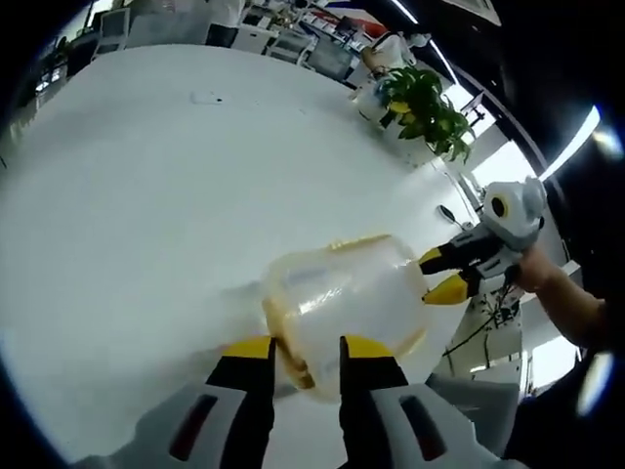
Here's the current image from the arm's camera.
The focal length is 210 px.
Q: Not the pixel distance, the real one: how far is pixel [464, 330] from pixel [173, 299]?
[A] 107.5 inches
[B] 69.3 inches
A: [A]
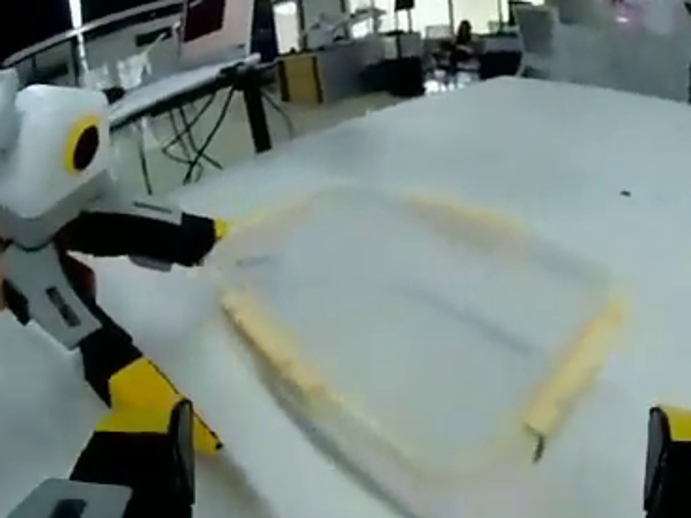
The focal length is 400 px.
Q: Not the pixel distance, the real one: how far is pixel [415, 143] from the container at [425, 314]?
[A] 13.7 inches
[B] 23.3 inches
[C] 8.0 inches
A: [A]
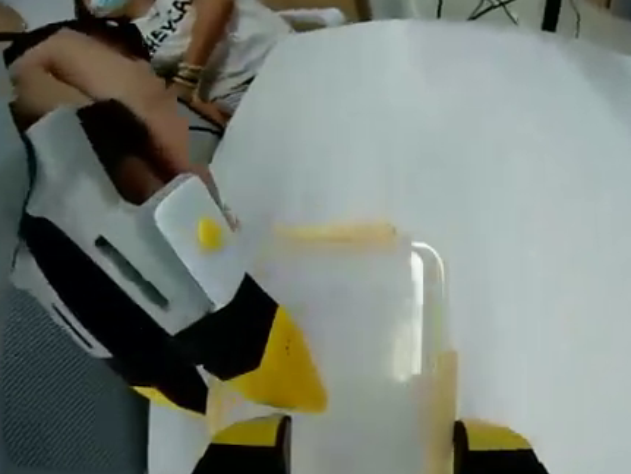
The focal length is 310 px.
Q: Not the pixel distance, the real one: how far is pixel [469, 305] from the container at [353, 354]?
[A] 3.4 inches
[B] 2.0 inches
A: [A]
